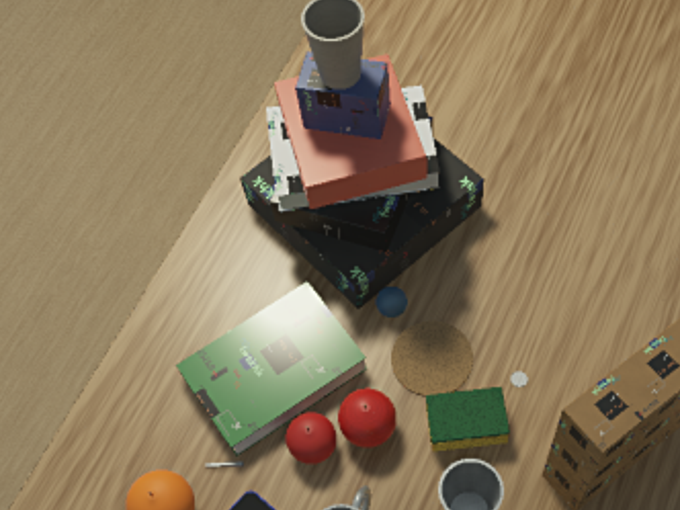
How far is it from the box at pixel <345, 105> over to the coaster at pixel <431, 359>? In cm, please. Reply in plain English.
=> Going straight from the box at pixel <345, 105> to the coaster at pixel <431, 359> covers 32.8 centimetres.
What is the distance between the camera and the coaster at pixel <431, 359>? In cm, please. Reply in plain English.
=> The z-distance from the camera to the coaster at pixel <431, 359> is 118.0 centimetres.
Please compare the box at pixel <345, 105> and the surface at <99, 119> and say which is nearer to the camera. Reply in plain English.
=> Between the box at pixel <345, 105> and the surface at <99, 119>, the lens is nearest to the box at pixel <345, 105>.
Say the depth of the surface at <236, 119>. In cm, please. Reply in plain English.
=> In camera coordinates, the surface at <236, 119> has a depth of 262.7 centimetres.
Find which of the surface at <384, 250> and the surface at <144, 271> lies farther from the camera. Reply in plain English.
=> For the surface at <384, 250> versus the surface at <144, 271>, the deeper object is the surface at <144, 271>.
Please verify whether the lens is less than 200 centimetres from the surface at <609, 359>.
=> Yes.
